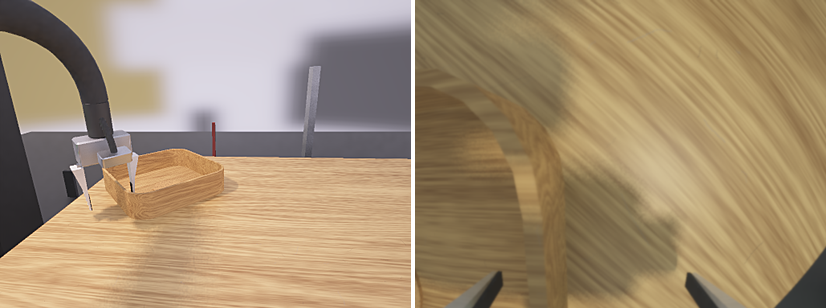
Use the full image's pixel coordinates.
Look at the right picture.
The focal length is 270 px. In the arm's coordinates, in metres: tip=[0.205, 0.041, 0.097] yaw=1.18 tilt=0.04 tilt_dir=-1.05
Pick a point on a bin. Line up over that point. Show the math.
Bin: pixel (425, 205)
Going straight down, the gripper lands at: (595, 265)
Error right in the picture: about -0.103 m
Error up in the picture: about 0.033 m
Picture right, in the arm's axes = (cos(yaw), sin(yaw)) = (cos(1.18), sin(1.18)) = (0.381, 0.925)
Picture up, in the arm's axes = (-sin(yaw), cos(yaw)) = (-0.925, 0.381)
Move = error right * picture right + error up * picture up = -0.103 * (0.381, 0.925) + 0.033 * (-0.925, 0.381) = (-0.070, -0.083) m
New position = tip + move = (0.205, 0.041) + (-0.070, -0.083) = (0.135, -0.042) m
Distance to move = sqrt((-0.070)^2 + (-0.083)^2) = 0.109 m
Lined up before moving (within 0.02 m)? 0.109 >= 0.02, so no
